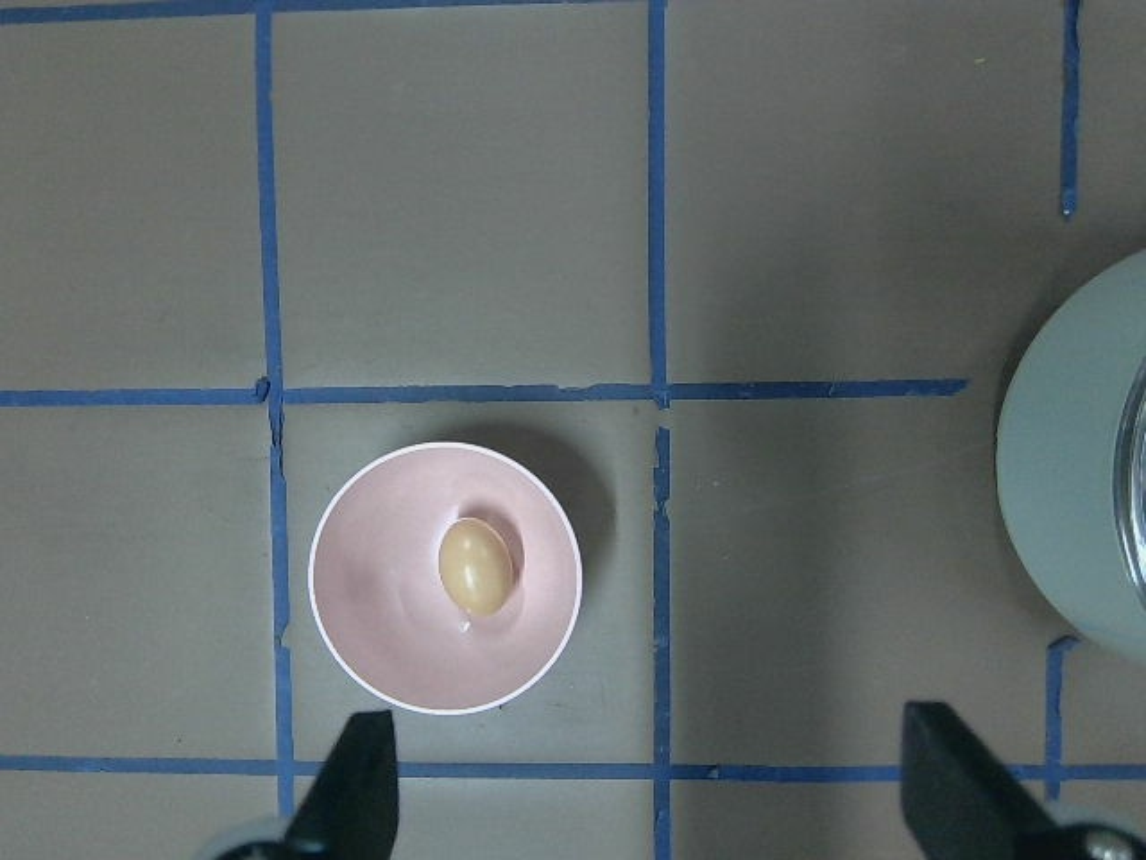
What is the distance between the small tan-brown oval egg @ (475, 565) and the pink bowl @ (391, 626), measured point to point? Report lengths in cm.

6.3cm

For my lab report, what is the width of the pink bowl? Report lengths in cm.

15.1cm

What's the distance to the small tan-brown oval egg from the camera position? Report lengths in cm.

48.2cm

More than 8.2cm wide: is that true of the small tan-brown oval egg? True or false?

false

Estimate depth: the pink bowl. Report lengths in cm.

49.0cm

